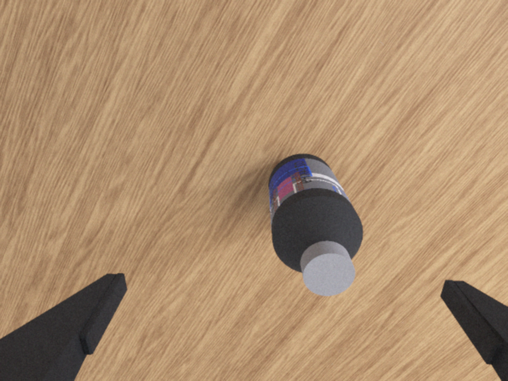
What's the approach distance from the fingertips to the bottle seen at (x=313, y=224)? roughly 10.0 cm
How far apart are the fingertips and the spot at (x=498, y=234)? roughly 33.4 cm
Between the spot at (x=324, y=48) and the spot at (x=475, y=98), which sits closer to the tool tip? the spot at (x=324, y=48)
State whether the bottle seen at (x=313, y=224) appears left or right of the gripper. right
